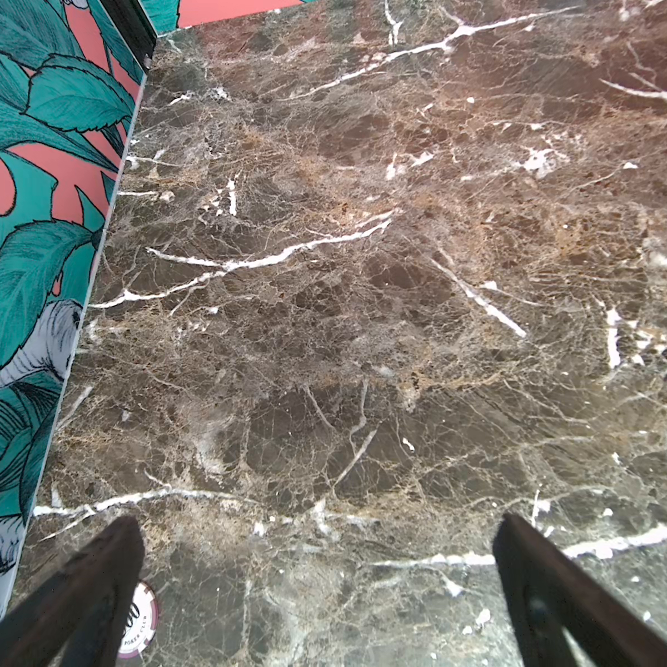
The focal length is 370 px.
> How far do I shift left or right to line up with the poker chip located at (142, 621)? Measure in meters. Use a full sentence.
The left/right displacement of the poker chip located at (142, 621) relative to the tool tip is 0.115 meters to the left.
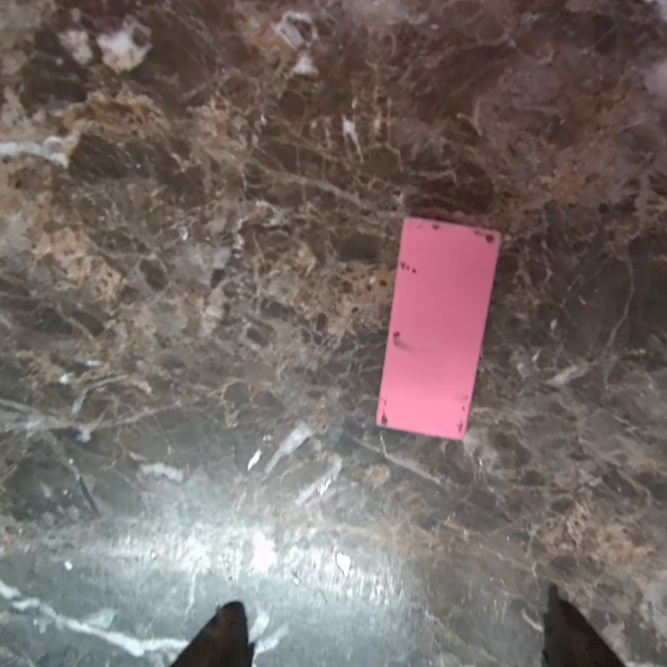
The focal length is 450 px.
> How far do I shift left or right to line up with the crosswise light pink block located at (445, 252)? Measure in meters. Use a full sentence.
The left/right displacement of the crosswise light pink block located at (445, 252) relative to the tool tip is 0.014 meters to the right.
